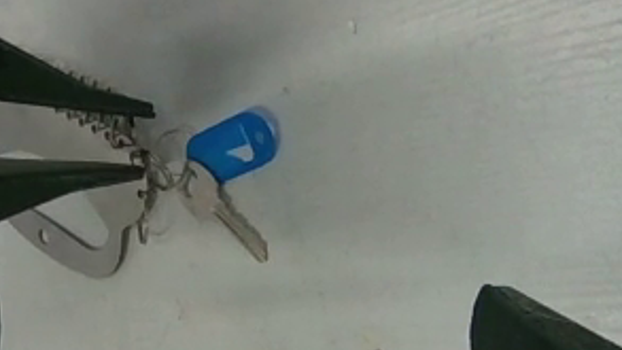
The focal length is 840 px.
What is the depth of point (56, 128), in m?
0.412
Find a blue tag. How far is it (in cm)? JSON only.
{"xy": [238, 143], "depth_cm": 32.2}
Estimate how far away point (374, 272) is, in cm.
29.7
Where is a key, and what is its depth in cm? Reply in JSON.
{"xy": [204, 196], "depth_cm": 34.6}
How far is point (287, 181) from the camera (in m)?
0.318
